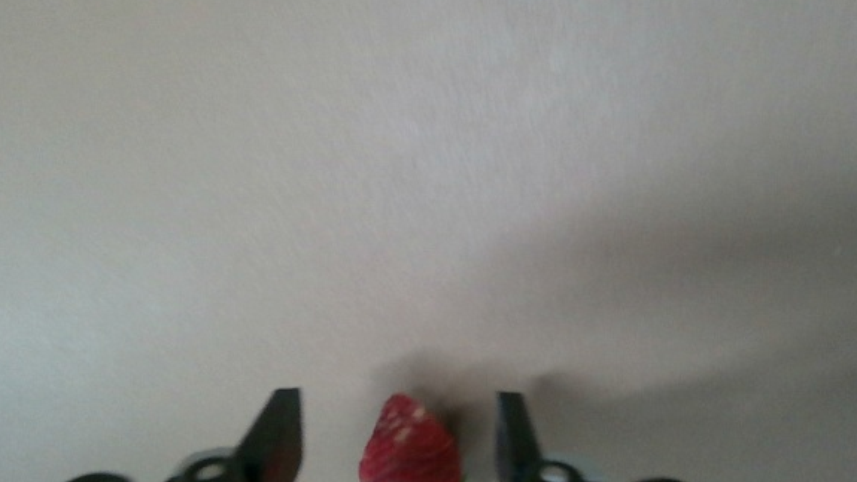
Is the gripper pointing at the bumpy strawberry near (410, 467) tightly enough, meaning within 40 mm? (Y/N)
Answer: Y
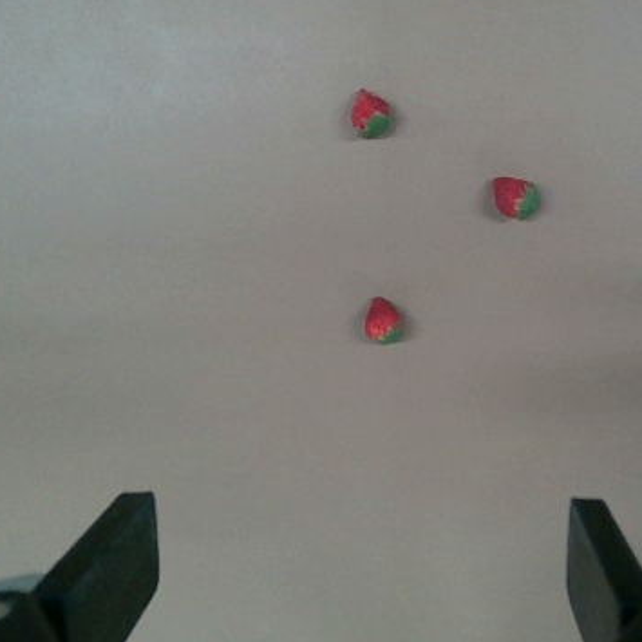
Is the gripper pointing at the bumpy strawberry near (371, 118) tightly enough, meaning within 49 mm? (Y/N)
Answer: N
